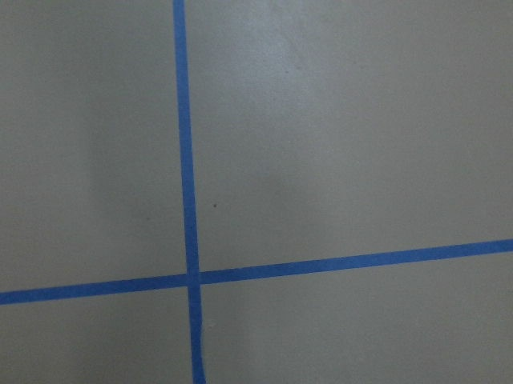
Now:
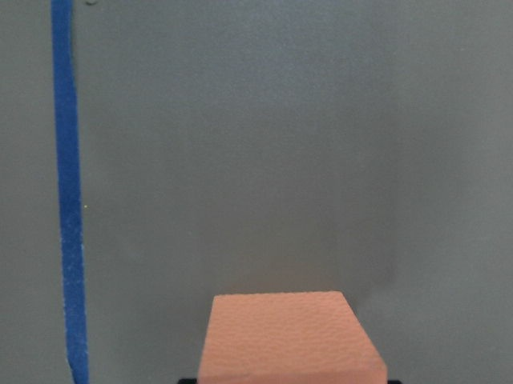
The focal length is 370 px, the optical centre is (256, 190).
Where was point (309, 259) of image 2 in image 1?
out of view
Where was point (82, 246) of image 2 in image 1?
out of view
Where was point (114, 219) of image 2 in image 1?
out of view
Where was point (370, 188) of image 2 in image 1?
out of view
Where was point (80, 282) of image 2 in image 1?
out of view
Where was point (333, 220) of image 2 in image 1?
out of view
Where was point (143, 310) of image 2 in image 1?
out of view
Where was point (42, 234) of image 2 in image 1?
out of view
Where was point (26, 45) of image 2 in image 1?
[177, 350]
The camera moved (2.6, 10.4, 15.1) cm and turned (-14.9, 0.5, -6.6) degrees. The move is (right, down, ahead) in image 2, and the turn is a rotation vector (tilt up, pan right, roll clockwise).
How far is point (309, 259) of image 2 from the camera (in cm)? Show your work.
Match in image 1: out of view, so can't triangulate
Depth by eye ≈ 17.9 cm
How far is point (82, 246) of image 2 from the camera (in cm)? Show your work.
Match in image 1: out of view, so can't triangulate
Depth by eye ≈ 17.5 cm
